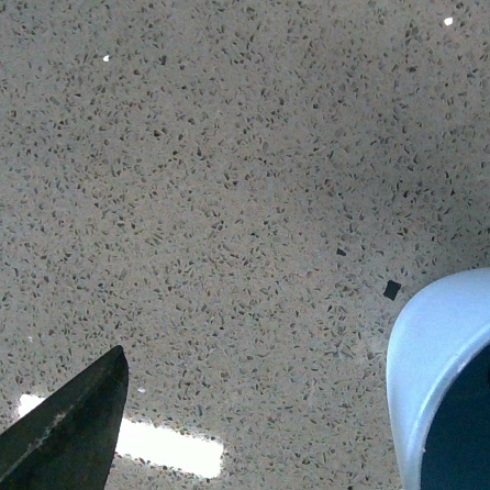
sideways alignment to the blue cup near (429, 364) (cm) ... 2.5 right
